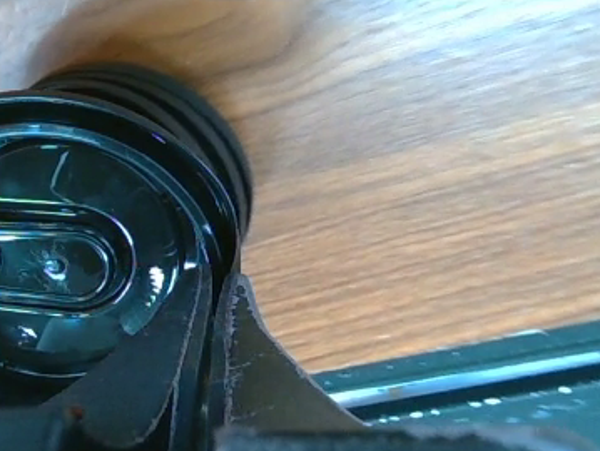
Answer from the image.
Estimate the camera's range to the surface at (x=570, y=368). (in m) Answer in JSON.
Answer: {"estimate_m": 0.298}
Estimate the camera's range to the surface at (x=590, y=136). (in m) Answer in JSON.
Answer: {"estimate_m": 0.228}
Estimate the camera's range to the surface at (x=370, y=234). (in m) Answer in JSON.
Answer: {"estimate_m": 0.254}
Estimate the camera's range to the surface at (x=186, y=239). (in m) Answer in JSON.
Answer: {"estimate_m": 0.157}
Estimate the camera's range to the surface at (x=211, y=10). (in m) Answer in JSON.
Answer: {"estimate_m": 0.202}
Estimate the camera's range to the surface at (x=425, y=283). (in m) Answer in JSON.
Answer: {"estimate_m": 0.269}
